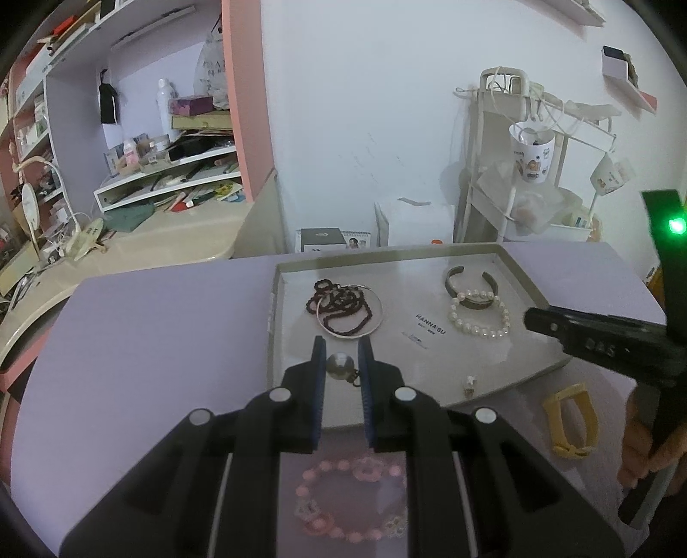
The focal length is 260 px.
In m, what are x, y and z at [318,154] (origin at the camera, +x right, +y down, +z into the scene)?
(-0.067, -0.358, 0.691)

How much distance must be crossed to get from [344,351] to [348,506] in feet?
0.454

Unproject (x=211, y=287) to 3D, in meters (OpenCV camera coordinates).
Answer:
(-0.166, 0.009, 0.307)

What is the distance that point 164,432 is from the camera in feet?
0.544

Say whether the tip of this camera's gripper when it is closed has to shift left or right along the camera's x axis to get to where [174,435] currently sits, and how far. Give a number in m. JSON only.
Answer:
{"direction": "left", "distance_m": 0.048}

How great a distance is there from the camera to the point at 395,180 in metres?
0.749

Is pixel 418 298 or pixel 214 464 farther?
pixel 418 298

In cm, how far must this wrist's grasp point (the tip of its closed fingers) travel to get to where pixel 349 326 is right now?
12.9

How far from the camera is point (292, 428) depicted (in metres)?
0.066

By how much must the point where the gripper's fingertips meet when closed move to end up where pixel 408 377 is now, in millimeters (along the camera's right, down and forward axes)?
(57, 50, 83)

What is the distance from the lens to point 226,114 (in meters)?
0.468

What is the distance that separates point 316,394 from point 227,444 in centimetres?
3.3

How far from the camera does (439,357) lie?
0.227 metres

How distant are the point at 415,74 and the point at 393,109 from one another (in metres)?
0.126

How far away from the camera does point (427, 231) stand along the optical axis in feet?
2.495

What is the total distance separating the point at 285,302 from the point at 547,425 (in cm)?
29.9

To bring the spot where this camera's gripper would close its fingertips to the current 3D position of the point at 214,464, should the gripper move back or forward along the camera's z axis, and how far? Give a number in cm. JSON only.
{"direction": "back", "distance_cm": 7.5}

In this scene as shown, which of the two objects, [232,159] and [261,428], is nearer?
[261,428]

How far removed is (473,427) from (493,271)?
0.303 meters

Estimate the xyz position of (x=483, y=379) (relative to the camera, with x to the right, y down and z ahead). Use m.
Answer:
(0.129, 0.091, 0.205)

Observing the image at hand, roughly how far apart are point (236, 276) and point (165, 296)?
0.351 feet

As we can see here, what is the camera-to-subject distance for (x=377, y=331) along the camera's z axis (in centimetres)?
25.3

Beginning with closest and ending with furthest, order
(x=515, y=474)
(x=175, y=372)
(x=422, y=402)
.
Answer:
(x=515, y=474), (x=422, y=402), (x=175, y=372)

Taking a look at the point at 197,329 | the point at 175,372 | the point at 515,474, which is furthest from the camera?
the point at 197,329

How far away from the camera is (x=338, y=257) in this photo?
0.309 metres

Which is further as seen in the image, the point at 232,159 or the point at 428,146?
the point at 428,146

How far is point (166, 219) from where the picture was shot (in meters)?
0.501
